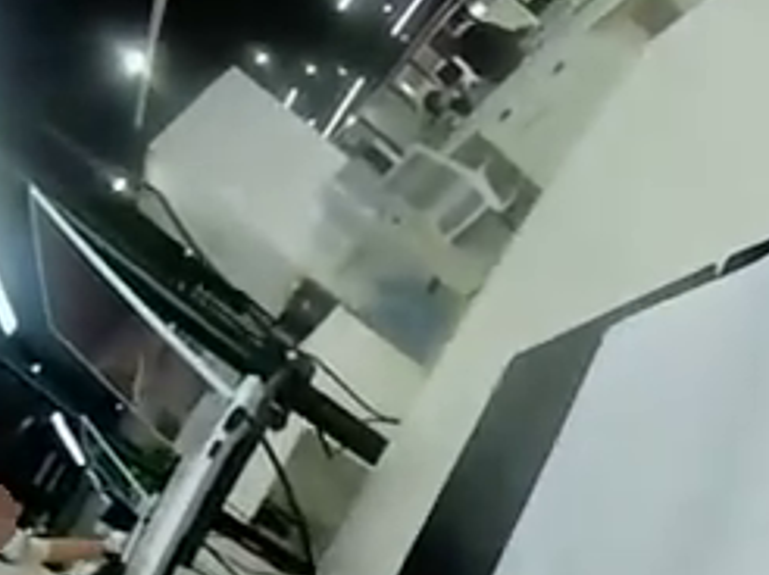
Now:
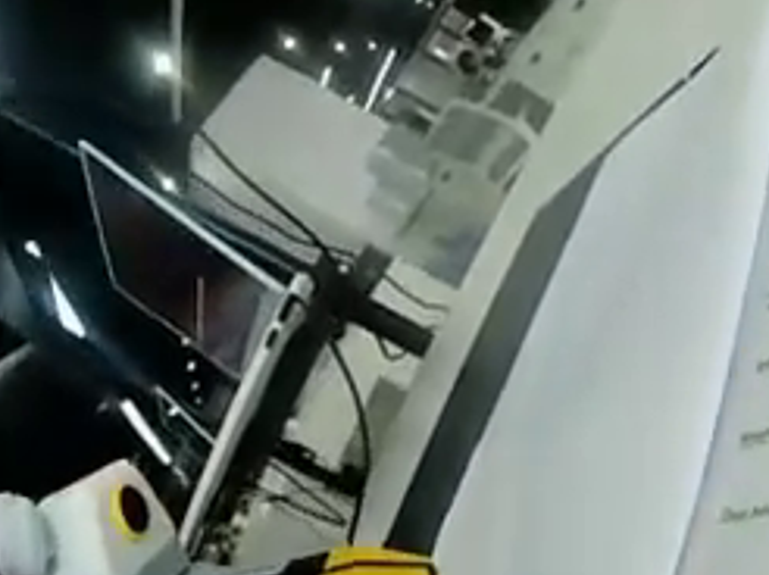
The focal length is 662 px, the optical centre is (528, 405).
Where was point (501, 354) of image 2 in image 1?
[480, 536]
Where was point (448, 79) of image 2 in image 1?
[411, 117]
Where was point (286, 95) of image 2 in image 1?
[249, 117]
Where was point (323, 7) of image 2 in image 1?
[300, 28]
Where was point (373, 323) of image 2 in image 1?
[315, 414]
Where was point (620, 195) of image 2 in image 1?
[637, 394]
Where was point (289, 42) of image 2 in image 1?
[260, 57]
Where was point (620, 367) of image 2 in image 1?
out of view
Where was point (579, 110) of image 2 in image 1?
[569, 225]
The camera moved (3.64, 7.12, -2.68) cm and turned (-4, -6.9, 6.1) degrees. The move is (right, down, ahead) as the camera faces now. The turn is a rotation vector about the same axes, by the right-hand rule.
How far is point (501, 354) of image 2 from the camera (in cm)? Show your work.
In image 1: (480, 536)
Lens distortion: small
Corrected for the turn = (480, 536) rotated by (4, 6.9, -6.1) degrees = (571, 489)
Parallax in y = 489 - 354 = 135 px
Pixels from centre = 489 - 405 = 84 px
Depth = (focal length · move down - pixels from centre · move ahead) / parallax = (662 · 7.12 - 84 · (-2.68)) / 135 = (4713.44 - (-225.12)) / 135 = 4938.56 / 135 = 36.6 cm
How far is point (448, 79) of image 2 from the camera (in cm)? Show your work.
In image 1: (411, 117)
Lens distortion: too large to triangulate
Estimated depth ≈ 435.3 cm
